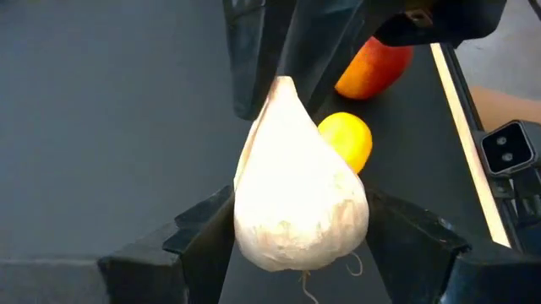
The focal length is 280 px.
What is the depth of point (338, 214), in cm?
8.2
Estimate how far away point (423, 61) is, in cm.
35.1
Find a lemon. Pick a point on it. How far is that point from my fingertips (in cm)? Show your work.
Where the fingertips would meet: at (298, 202), depth ≈ 11.0 cm
Lemon: at (344, 130), depth ≈ 23.2 cm
Ahead = object depth - fingertip depth = 23.2 - 11.0 = 12.2 cm
Right of the fingertips ≈ 5.1 cm
Down from the fingertips ≈ -4.0 cm
Total distance = sqrt(ahead^2 + right^2 + down^2) = sqrt(12.2^2 + 5.1^2 + (-4.0)^2) = 13.8 cm
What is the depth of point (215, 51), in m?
0.319
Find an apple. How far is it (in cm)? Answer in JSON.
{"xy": [380, 62], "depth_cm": 24.8}
